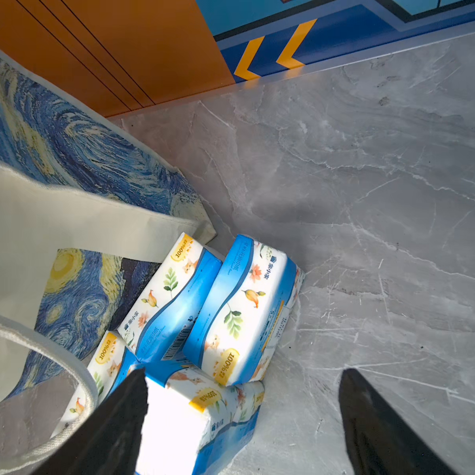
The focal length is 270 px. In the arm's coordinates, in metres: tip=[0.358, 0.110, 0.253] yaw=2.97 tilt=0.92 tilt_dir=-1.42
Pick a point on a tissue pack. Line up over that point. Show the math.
Tissue pack: pixel (242, 319)
Where the gripper would land: (327, 360)
Gap right in the image: about -0.066 m
Gap up in the image: about 0.036 m
Image right, in the arm's axes = (cos(yaw), sin(yaw)) = (cos(2.97), sin(2.97)) = (-0.985, 0.171)
Image up, in the arm's axes = (-sin(yaw), cos(yaw)) = (-0.171, -0.985)
Move = gap right * image right + gap up * image up = -0.066 * (-0.985, 0.171) + 0.036 * (-0.171, -0.985) = (0.059, -0.047) m
Target = tip + move = (0.358, 0.110) + (0.059, -0.047) = (0.417, 0.063) m
Length of the move = sqrt(0.059^2 + (-0.047)^2) = 0.075 m
Lined up already (within 0.02 m)? 0.075 >= 0.02, so no
